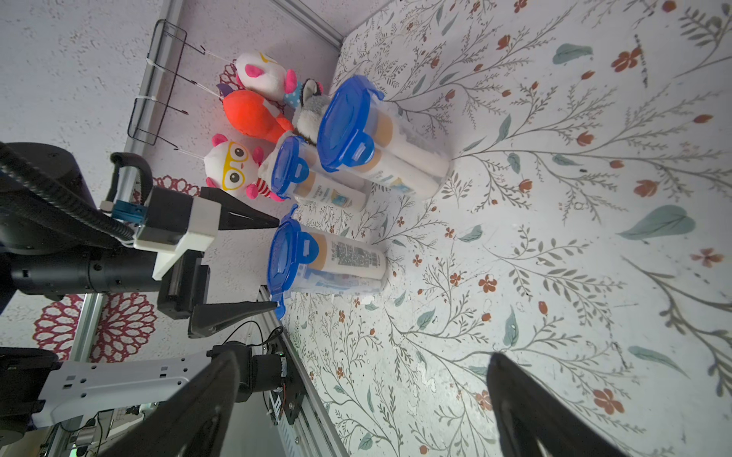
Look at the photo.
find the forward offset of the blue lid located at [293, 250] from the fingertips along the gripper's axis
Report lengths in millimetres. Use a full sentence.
Moving straight along its axis, the tool tip reaches the level of the blue lid located at [293, 250] after 175 mm.
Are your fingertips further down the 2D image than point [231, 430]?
No.
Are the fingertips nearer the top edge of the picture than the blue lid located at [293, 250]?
No.
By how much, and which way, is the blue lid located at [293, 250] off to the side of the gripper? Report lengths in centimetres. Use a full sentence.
The lateral move that lines the hand up with the blue lid located at [293, 250] is 7.8 cm left.
